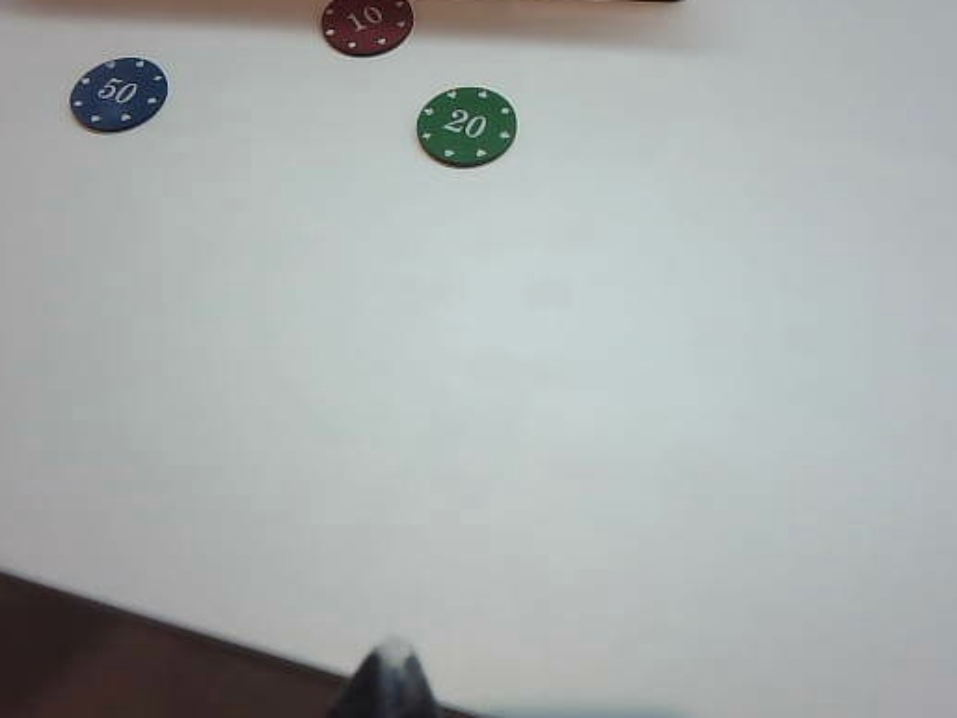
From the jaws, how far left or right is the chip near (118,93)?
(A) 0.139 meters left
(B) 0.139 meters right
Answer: A
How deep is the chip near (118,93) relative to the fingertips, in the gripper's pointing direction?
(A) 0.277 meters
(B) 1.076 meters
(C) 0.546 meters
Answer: A
